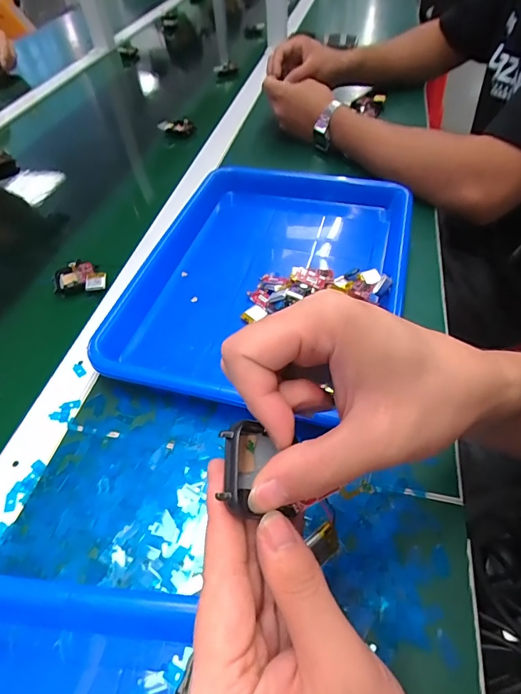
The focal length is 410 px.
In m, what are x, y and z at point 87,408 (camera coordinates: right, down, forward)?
(-0.144, 0.051, 0.342)

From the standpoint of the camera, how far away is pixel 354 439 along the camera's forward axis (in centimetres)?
16.0

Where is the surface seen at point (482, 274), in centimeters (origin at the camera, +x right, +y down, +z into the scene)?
(37.9, -12.3, 69.9)

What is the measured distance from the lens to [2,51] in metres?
0.84

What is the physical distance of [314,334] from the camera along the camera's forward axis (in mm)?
162

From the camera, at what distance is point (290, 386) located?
0.18 metres

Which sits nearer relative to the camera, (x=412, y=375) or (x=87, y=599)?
(x=412, y=375)

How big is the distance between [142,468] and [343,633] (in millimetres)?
199

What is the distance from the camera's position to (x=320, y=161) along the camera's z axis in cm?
61.6

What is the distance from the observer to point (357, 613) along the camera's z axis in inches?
9.49

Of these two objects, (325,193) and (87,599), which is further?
(325,193)

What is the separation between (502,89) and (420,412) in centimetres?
66.6

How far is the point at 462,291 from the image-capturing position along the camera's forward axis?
725 millimetres

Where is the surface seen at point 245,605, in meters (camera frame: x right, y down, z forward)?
(-0.005, 0.090, 0.142)

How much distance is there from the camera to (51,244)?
1.18 metres

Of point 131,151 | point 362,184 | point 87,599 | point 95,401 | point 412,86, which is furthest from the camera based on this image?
point 131,151

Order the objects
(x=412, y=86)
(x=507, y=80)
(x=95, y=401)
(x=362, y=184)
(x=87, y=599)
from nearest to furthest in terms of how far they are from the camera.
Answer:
(x=87, y=599), (x=95, y=401), (x=362, y=184), (x=507, y=80), (x=412, y=86)

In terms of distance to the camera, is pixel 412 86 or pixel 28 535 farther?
pixel 412 86

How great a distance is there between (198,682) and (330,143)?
0.61 m

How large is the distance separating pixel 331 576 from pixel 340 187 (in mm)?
415

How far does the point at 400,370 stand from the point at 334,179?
15.54 inches

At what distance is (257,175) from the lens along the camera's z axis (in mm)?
517

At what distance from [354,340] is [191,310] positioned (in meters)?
0.26
